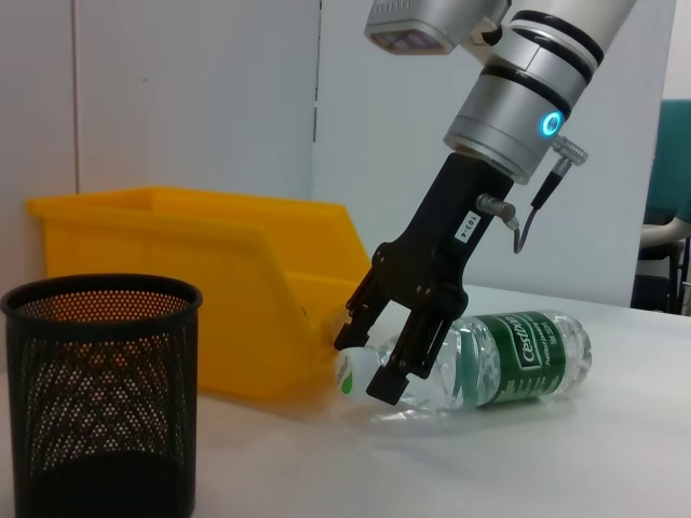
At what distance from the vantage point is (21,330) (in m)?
0.261

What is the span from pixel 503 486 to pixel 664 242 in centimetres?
130.5

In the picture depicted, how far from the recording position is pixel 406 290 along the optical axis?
0.361 meters

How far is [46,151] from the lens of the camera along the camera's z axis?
474 mm

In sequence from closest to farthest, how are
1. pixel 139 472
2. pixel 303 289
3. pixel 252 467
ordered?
pixel 139 472
pixel 252 467
pixel 303 289

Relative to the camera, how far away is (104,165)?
0.527m

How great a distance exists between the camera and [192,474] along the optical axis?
1.021 feet

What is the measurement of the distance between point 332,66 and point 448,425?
0.543 meters

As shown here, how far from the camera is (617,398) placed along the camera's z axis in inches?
18.89

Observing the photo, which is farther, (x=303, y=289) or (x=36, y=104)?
(x=303, y=289)

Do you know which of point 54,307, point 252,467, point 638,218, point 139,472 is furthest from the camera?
point 638,218

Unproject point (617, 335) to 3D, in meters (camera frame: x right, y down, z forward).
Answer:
(0.266, 0.070, 0.634)

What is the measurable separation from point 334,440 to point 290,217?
7.85 inches

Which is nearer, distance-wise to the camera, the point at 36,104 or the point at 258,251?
the point at 258,251

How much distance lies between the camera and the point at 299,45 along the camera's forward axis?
0.789 metres

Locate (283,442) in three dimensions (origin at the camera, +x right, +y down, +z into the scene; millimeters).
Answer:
(-32, 106, 386)

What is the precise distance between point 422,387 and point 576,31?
0.736 ft

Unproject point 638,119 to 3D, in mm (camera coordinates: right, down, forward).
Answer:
(325, -155, 719)

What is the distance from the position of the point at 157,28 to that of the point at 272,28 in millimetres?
195

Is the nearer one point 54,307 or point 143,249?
point 54,307

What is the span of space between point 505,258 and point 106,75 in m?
0.498

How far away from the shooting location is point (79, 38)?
486 millimetres

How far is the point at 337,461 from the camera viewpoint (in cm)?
36.8
